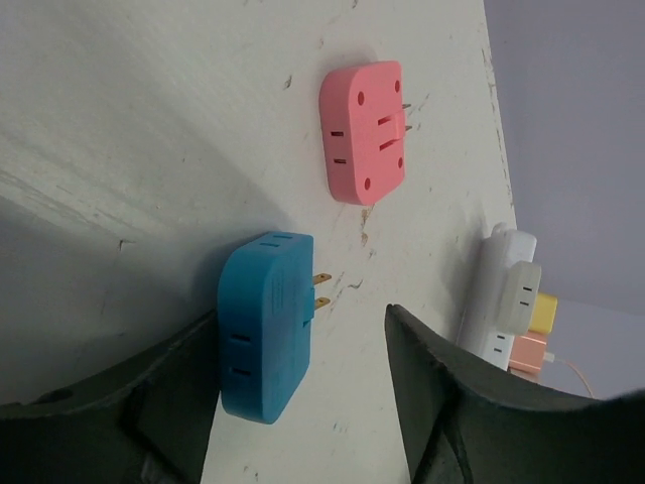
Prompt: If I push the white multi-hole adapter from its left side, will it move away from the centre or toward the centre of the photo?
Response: Away from the centre.

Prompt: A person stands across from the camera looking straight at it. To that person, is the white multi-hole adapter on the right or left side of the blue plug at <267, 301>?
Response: Left.

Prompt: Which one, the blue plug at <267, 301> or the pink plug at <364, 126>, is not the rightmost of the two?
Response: The blue plug.

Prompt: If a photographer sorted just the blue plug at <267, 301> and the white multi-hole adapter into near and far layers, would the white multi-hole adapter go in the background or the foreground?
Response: The background.

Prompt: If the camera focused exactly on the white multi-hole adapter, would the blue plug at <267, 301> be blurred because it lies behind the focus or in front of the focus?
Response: In front of the focus.

